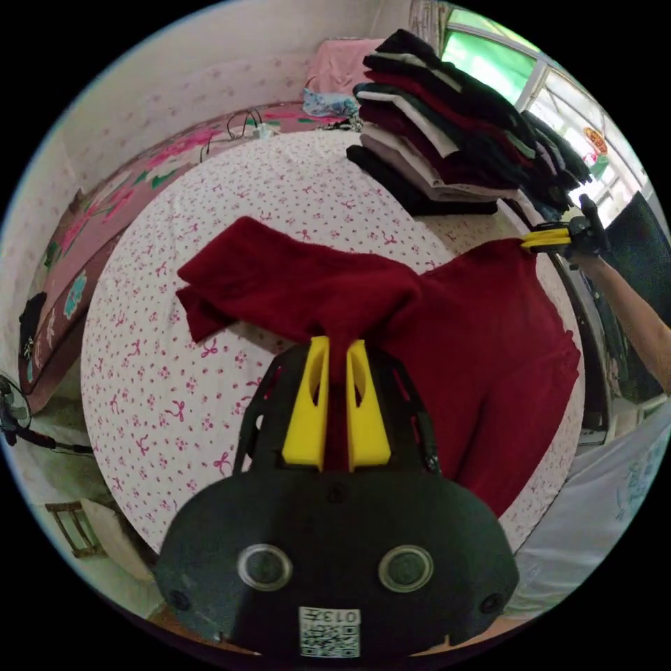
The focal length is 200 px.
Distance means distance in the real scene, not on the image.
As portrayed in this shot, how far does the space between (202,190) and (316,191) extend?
0.954ft

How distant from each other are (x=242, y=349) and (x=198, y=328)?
7.3cm

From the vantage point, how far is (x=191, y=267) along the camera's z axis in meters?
0.193

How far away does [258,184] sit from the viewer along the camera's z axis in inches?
13.18

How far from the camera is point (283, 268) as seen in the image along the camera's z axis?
25.0 centimetres

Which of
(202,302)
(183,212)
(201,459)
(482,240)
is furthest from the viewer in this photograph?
(482,240)

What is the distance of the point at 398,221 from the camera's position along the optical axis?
331 millimetres

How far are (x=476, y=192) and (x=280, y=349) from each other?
52.0 centimetres

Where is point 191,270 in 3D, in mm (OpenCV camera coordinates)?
(-180, -86, 193)

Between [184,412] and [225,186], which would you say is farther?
[225,186]

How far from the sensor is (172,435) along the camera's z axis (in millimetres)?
185

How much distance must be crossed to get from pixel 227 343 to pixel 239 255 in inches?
4.59

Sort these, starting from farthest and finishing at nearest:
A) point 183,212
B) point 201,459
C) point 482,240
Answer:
1. point 482,240
2. point 183,212
3. point 201,459

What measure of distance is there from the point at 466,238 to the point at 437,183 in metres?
0.146

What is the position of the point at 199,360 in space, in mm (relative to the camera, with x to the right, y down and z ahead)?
(-182, 26, 220)

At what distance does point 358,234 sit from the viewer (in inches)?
12.11

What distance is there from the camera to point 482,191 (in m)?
0.299

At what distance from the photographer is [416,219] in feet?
1.115

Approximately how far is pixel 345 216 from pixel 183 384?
37.5cm

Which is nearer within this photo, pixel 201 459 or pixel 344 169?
pixel 201 459

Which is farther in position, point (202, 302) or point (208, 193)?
point (208, 193)

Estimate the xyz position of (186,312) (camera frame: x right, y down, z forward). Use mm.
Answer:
(-223, -40, 237)

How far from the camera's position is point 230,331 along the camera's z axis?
23.6 cm
